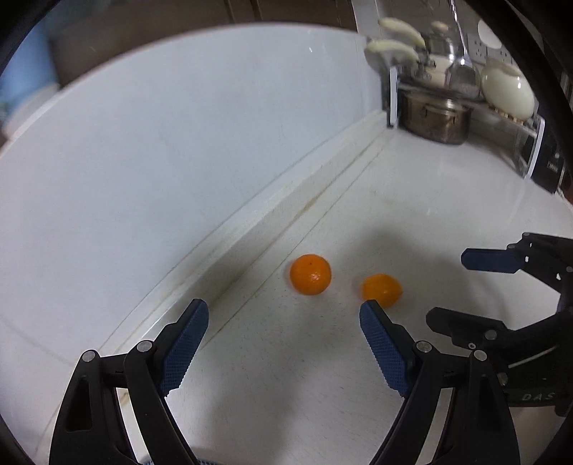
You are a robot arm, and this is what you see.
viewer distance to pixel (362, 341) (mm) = 173
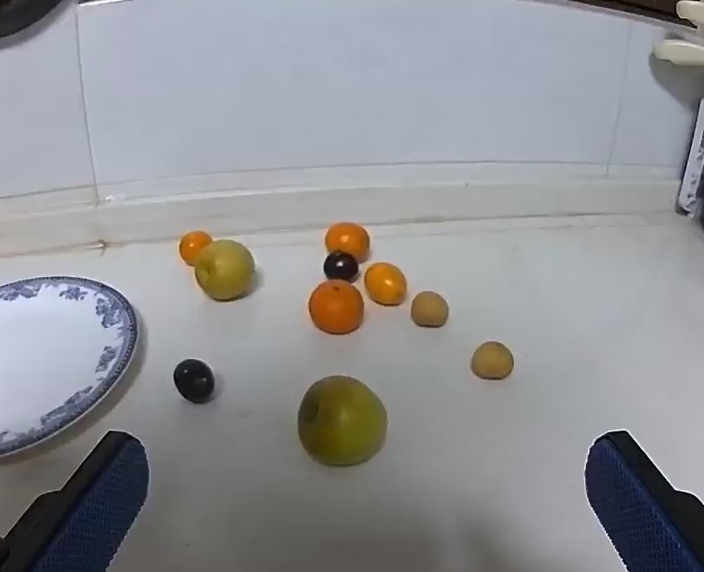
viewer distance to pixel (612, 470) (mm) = 92
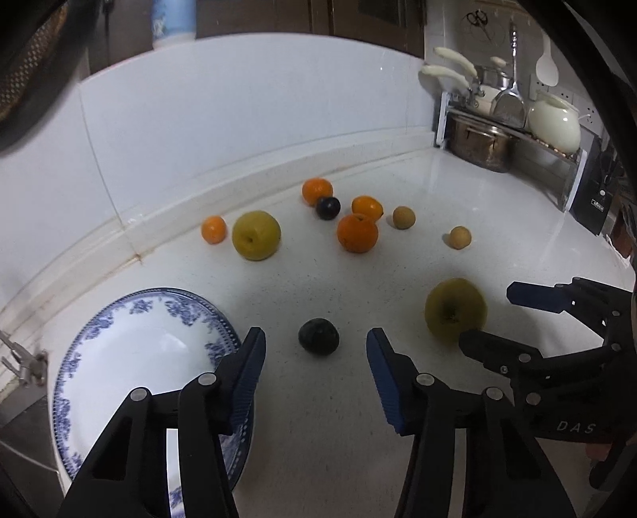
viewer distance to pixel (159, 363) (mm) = 156
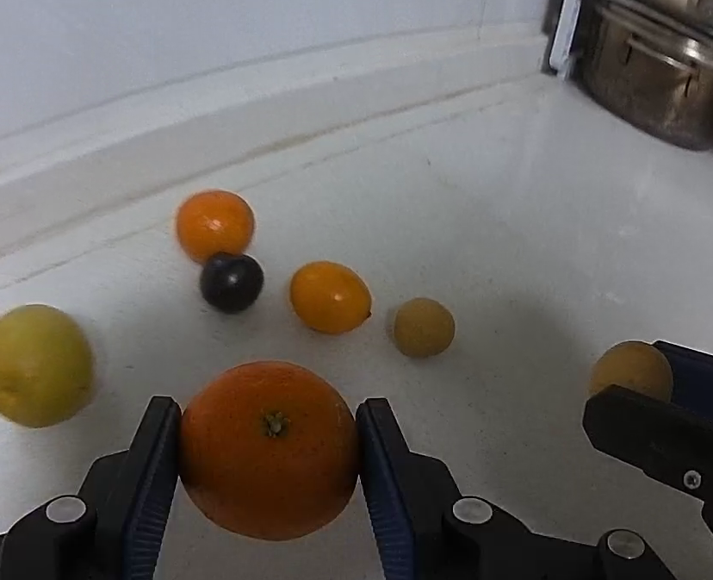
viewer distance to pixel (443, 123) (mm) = 418
